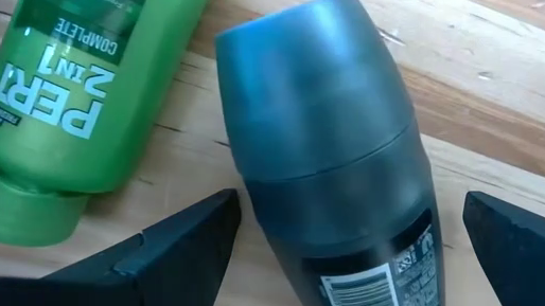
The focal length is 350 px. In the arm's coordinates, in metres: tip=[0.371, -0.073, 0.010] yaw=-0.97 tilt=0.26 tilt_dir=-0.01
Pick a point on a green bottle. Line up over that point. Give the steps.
Green bottle: pixel (109, 6)
Where the gripper would land: (349, 207)
Gap right in the image ~ -0.062 m
Gap up in the image ~ 0.056 m
Image right, in the arm's axes = (cos(yaw), sin(yaw)) = (cos(-0.97), sin(-0.97)) = (0.565, -0.825)
Image up, in the arm's axes = (-sin(yaw), cos(yaw)) = (0.825, 0.565)
Move = gap right * image right + gap up * image up = -0.062 * (0.565, -0.825) + 0.056 * (0.825, 0.565) = (0.011, 0.083) m
New position = tip + move = (0.371, -0.073) + (0.011, 0.083) = (0.382, 0.010) m
Length of the move = sqrt(0.011**2 + 0.083**2) = 0.084 m
Lined up before moving (within 0.02 m)? 0.084 >= 0.02, so no
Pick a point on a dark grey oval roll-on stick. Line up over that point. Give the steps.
Dark grey oval roll-on stick: pixel (329, 150)
Where the gripper would land: (349, 207)
Gap right in the image ~ -0.013 m
Gap up in the image ~ 0.023 m
Image right, in the arm's axes = (cos(yaw), sin(yaw)) = (cos(-0.97), sin(-0.97)) = (0.565, -0.825)
Image up, in the arm's axes = (-sin(yaw), cos(yaw)) = (0.825, 0.565)
Move = gap right * image right + gap up * image up = -0.013 * (0.565, -0.825) + 0.023 * (0.825, 0.565) = (0.012, 0.024) m
New position = tip + move = (0.371, -0.073) + (0.012, 0.024) = (0.383, -0.049) m
Length of the move = sqrt(0.012**2 + 0.024**2) = 0.027 m
Lined up before moving (within 0.02 m)? 0.027 >= 0.02, so no
